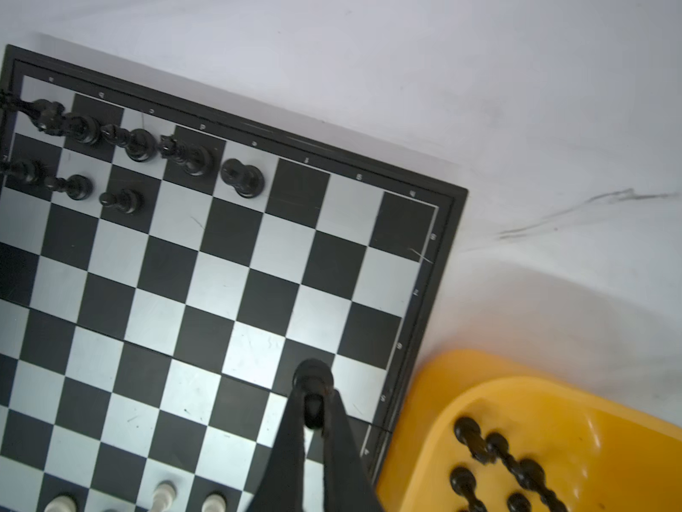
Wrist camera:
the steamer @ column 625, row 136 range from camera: Not found
board position in the image: column 196, row 284
